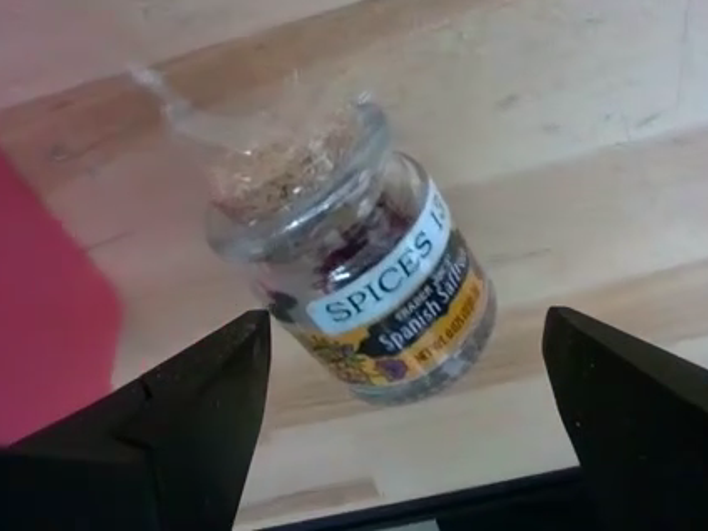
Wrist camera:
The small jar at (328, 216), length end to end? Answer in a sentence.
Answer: It measures roughly 6.0 cm.
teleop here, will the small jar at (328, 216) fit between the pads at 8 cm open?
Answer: yes
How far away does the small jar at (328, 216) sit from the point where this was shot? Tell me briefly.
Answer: Close to 9.3 cm.
